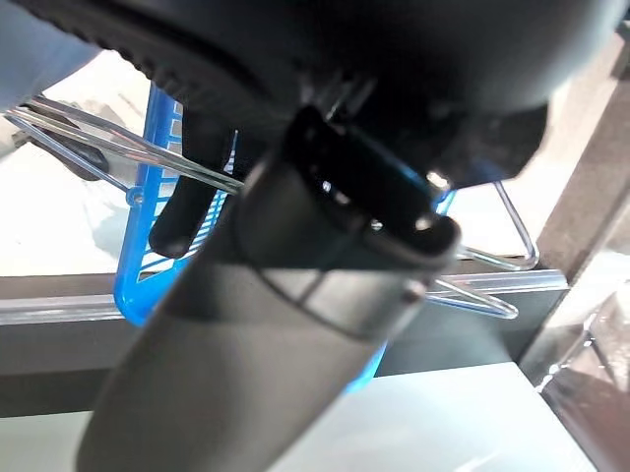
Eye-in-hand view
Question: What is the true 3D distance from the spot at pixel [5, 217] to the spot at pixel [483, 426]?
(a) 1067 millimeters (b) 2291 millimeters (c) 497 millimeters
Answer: (a) 1067 millimeters

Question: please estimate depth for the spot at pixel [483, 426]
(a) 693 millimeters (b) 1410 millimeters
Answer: (a) 693 millimeters

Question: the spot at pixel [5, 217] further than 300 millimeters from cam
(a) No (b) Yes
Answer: (b) Yes

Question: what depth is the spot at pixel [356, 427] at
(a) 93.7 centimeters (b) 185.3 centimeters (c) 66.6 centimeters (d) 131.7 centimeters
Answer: (c) 66.6 centimeters

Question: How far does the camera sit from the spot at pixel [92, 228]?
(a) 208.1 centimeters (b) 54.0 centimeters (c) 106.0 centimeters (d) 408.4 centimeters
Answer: (b) 54.0 centimeters

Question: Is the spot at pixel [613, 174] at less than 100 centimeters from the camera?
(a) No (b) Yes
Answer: (b) Yes

